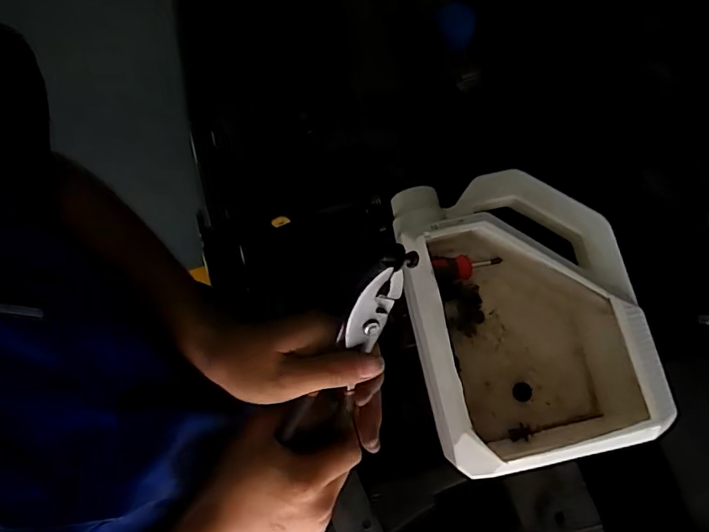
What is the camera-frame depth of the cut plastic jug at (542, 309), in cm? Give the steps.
Edge pixels: (497, 172), (565, 461)
True span across the line of sight ≈ 29.1 cm
Span in the image = √((565 − 497)² + (461 − 172)²) = 297 px
Focal length ≈ 520 px
Depth = focal length × true span ÷ span in the image = 520 × 29.1 ÷ 297 = 50.9 cm
